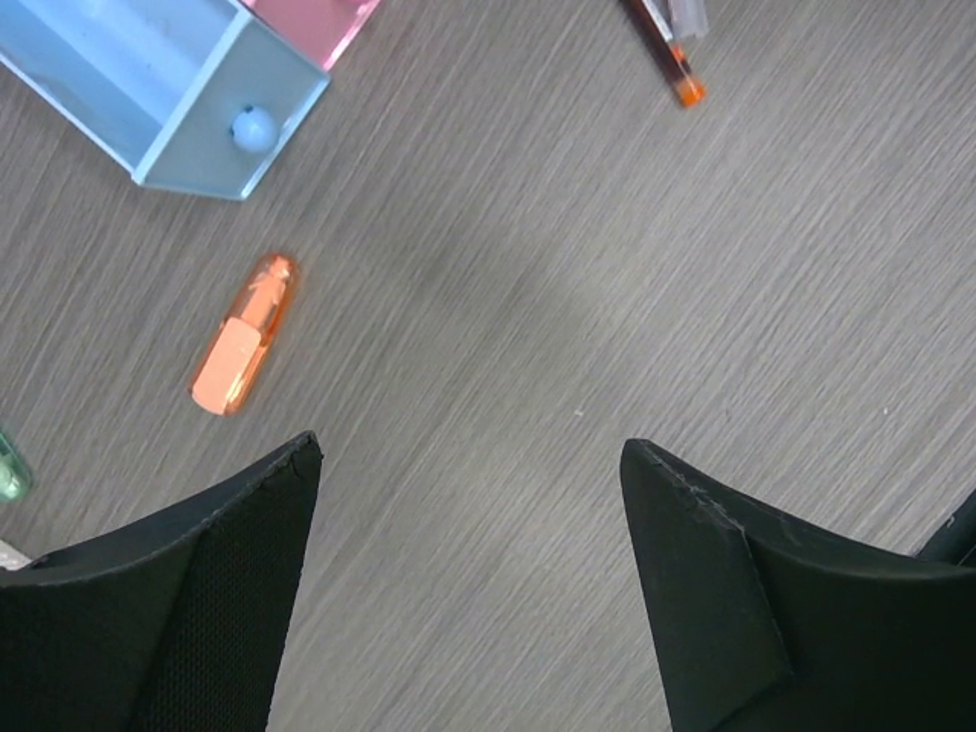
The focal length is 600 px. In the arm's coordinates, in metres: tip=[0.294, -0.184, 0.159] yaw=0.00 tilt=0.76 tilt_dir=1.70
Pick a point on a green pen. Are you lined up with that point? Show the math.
Green pen: at (16, 473)
Spot straight below the gripper: (513, 370)
Offset right in the picture: about -0.263 m
Offset up in the picture: about -0.059 m
Picture right, in the arm's axes = (cos(yaw), sin(yaw)) = (cos(0.00), sin(0.00)) = (1.000, 0.000)
Picture up, in the arm's axes = (-sin(yaw), cos(yaw)) = (0.000, 1.000)
Move = offset right * picture right + offset up * picture up = -0.263 * (1.000, 0.000) + (-0.059) * (0.000, 1.000) = (-0.263, -0.059) m
Target = tip + move = (0.294, -0.184) + (-0.263, -0.059) = (0.031, -0.243) m
Length of the move = sqrt((-0.263)^2 + (-0.059)^2) = 0.270 m
Lined up (within 0.02 m)? 0.270 >= 0.02, so no
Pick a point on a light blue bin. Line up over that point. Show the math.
Light blue bin: at (224, 72)
Spot straight below the gripper: (513, 370)
Offset right in the picture: about -0.100 m
Offset up in the picture: about 0.115 m
Picture right, in the arm's axes = (cos(yaw), sin(yaw)) = (cos(0.00), sin(0.00)) = (1.000, 0.000)
Picture up, in the arm's axes = (-sin(yaw), cos(yaw)) = (0.000, 1.000)
Move = offset right * picture right + offset up * picture up = -0.100 * (1.000, 0.000) + 0.115 * (0.000, 1.000) = (-0.100, 0.115) m
Target = tip + move = (0.294, -0.184) + (-0.100, 0.115) = (0.194, -0.069) m
Length of the move = sqrt((-0.100)^2 + 0.115^2) = 0.152 m
Lined up to begin with (within 0.02 m)? 0.152 >= 0.02, so no
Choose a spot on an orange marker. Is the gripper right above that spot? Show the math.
Orange marker: at (229, 369)
Spot straight below the gripper: (513, 370)
Offset right in the picture: about -0.138 m
Offset up in the picture: about -0.001 m
Picture right, in the arm's axes = (cos(yaw), sin(yaw)) = (cos(0.00), sin(0.00)) = (1.000, 0.000)
Picture up, in the arm's axes = (-sin(yaw), cos(yaw)) = (0.000, 1.000)
Move = offset right * picture right + offset up * picture up = -0.138 * (1.000, 0.000) + (-0.001) * (0.000, 1.000) = (-0.138, -0.001) m
Target = tip + move = (0.294, -0.184) + (-0.138, -0.001) = (0.156, -0.185) m
Length of the move = sqrt((-0.138)^2 + (-0.001)^2) = 0.138 m
Lined up (within 0.02 m)? 0.138 >= 0.02, so no
